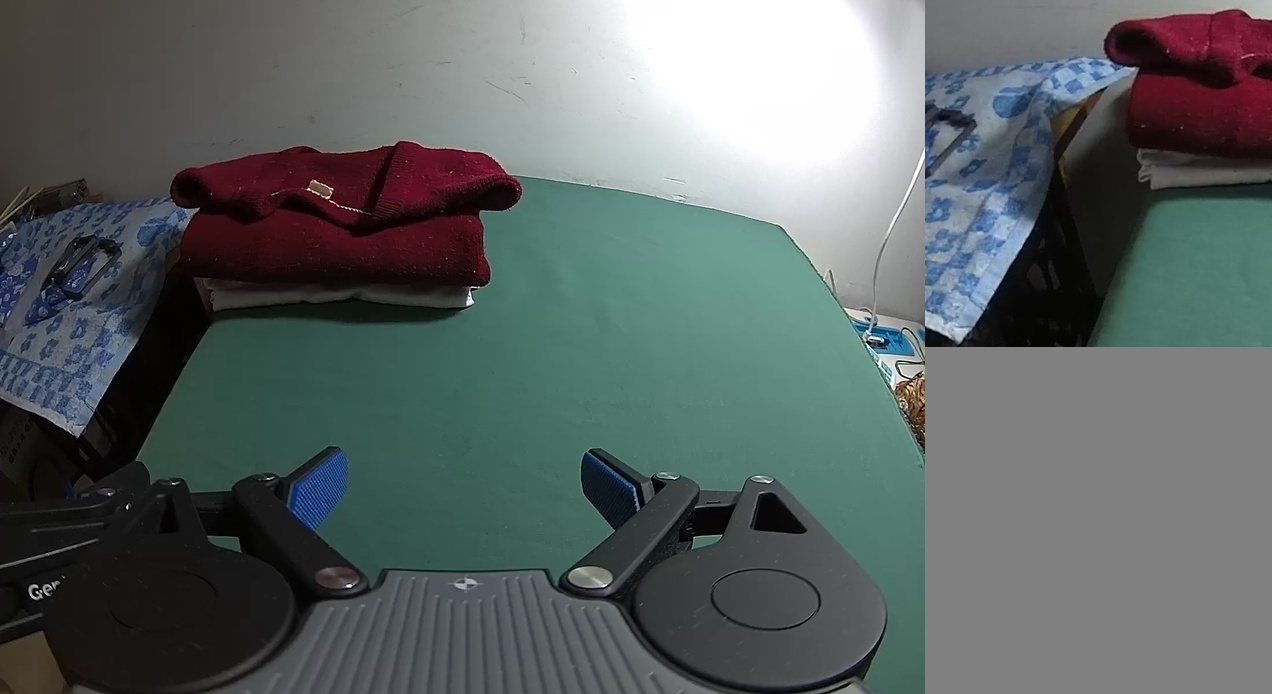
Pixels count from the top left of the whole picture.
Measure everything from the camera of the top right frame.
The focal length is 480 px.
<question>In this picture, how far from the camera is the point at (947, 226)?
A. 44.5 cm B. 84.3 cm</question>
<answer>A. 44.5 cm</answer>
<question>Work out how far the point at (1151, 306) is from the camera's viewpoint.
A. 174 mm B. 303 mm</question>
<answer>B. 303 mm</answer>
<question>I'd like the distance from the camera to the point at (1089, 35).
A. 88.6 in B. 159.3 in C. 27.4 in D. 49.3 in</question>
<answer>C. 27.4 in</answer>
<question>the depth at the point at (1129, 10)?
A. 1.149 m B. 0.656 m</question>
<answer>B. 0.656 m</answer>
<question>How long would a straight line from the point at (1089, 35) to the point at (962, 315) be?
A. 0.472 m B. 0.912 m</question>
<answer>A. 0.472 m</answer>
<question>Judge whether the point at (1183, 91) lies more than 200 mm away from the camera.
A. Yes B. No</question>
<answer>A. Yes</answer>
